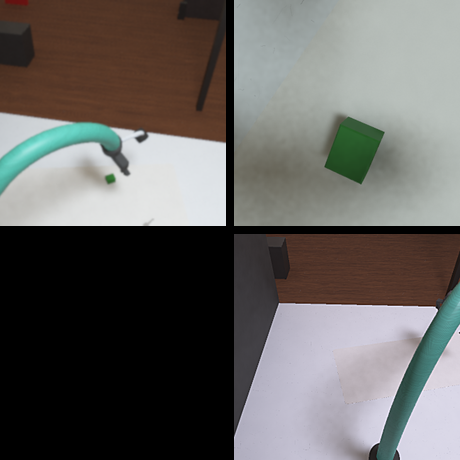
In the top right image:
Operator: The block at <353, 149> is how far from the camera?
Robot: 215 millimetres
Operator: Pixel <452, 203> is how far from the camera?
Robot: 231 millimetres
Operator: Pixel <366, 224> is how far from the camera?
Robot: 251 millimetres
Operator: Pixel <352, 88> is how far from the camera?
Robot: 231 millimetres
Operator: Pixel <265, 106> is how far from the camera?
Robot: 251 millimetres
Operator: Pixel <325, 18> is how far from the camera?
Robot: 226 millimetres
